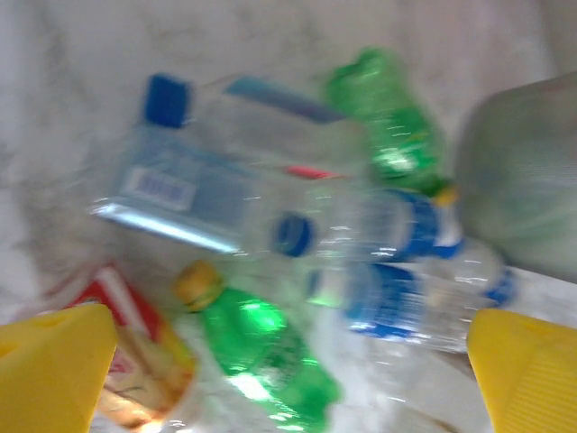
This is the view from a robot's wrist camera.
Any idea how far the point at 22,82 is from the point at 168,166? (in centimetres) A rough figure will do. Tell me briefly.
roughly 10 cm
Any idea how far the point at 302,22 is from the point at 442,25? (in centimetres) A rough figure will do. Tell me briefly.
roughly 18 cm
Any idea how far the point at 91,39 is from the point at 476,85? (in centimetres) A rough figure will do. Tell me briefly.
roughly 40 cm
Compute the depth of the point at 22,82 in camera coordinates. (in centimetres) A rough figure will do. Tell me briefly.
20 cm.
